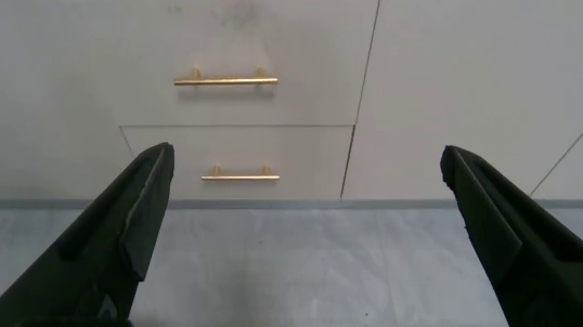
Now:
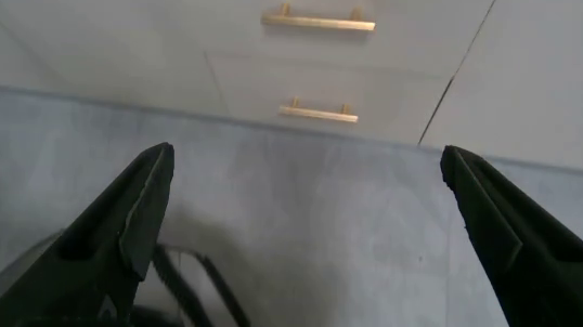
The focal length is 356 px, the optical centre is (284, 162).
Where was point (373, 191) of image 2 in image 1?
[307, 253]
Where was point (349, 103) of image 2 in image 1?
[269, 164]
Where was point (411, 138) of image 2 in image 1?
[332, 193]
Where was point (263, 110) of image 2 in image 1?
[186, 185]
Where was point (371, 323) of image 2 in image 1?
out of view
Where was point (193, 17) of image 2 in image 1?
[106, 91]
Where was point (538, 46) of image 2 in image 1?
[413, 87]
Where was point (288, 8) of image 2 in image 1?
[198, 72]
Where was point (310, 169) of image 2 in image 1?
[241, 242]
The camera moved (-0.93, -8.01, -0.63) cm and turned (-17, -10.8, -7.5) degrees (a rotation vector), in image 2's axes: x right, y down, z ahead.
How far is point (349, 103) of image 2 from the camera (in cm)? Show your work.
Match in image 1: (269, 164)
Lens distortion: small
Without the rotation = (269, 164) rotated by (17, 10.8, 7.5) degrees = (345, 57)
Shift in y = 57 - 103 = -46 px
Pixels from centre = 57 - 162 = -105 px
Depth = (focal length × move down - pixels from centre × move ahead) / shift = (356 × (-8.01) - (-105) × (-0.63)) / (-46) = (-2851.56 - 66.15) / (-46) = -2917.71 / (-46) = 63.4 cm
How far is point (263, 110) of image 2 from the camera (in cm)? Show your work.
Match in image 1: (186, 185)
Lens distortion: small
Without the rotation = (186, 185) rotated by (17, 10.8, 7.5) degrees = (259, 70)
Shift in y = 70 - 110 = -40 px
Pixels from centre = 70 - 162 = -92 px
Depth = (focal length × move down - pixels from centre × move ahead) / shift = (356 × (-8.01) - (-92) × (-0.63)) / (-40) = (-2851.56 - 57.96) / (-40) = -2909.52 / (-40) = 72.7 cm
